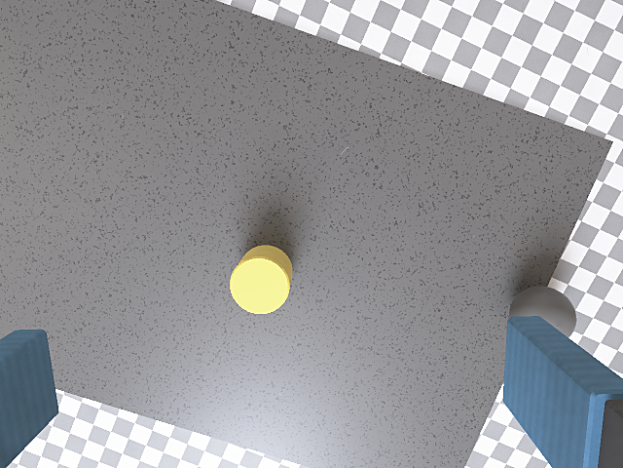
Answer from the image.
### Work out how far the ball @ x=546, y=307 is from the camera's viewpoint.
23.9 centimetres.

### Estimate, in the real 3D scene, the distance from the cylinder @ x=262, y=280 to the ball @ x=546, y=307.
15.6 centimetres.

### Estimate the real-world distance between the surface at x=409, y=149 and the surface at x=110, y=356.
22.8 centimetres.

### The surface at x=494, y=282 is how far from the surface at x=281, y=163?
14.8 centimetres.

